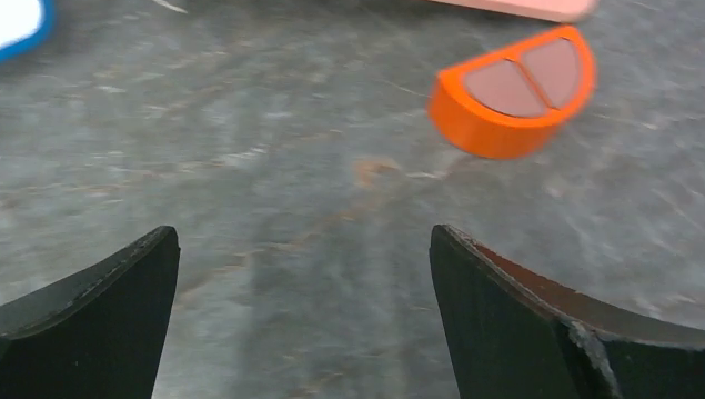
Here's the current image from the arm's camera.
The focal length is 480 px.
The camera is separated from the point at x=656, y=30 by 25 centimetres.
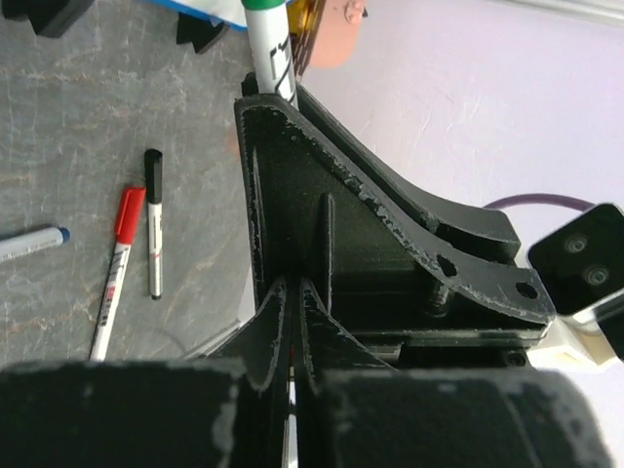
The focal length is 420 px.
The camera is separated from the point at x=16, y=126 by 19 centimetres.
